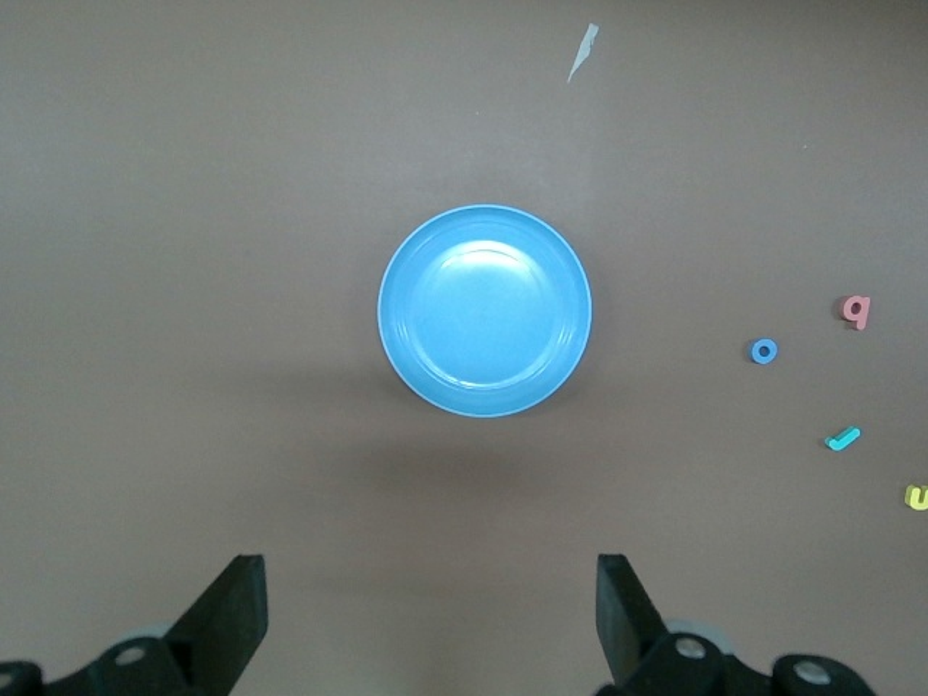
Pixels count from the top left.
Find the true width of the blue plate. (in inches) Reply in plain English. Just about 7.8 inches.
